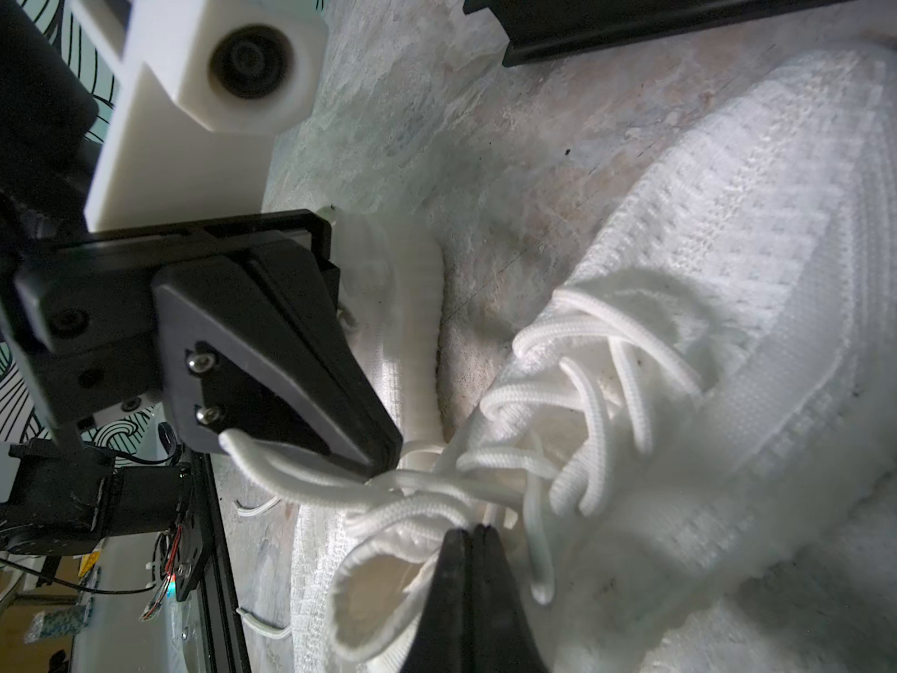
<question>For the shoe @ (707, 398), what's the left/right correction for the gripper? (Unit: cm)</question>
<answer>5.9 cm to the right.</answer>
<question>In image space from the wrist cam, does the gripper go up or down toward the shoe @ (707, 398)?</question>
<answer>Up.</answer>
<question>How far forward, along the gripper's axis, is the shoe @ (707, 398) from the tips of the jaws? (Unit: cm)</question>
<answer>About 1.5 cm.</answer>
